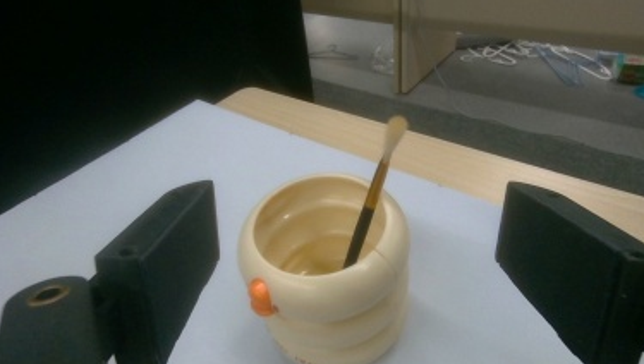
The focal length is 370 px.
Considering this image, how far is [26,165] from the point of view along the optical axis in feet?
2.92

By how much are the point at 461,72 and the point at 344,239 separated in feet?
6.75

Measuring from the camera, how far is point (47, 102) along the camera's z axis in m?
0.90

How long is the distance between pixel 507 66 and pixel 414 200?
2.07m

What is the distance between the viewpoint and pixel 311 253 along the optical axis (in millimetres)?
280

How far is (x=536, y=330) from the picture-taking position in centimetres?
25.6

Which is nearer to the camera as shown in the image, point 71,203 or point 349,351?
point 349,351

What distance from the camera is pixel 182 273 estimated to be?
78mm

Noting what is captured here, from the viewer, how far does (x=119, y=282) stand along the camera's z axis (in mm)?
64

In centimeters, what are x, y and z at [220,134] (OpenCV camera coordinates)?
(-13.5, -6.3, 49.6)

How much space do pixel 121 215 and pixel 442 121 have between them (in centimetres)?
158.6

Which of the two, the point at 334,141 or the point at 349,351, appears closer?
the point at 349,351

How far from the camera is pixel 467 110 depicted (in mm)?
1780

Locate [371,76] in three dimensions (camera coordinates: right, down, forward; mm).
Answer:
(290, -613, 2151)

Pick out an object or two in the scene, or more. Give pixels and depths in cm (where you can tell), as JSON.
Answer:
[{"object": "pot", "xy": [323, 270]}, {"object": "brush", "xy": [371, 196], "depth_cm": 22.9}]

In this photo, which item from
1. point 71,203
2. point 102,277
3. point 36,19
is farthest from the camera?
point 36,19

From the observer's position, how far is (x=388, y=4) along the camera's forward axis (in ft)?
5.69

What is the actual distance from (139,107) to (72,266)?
2.874 feet
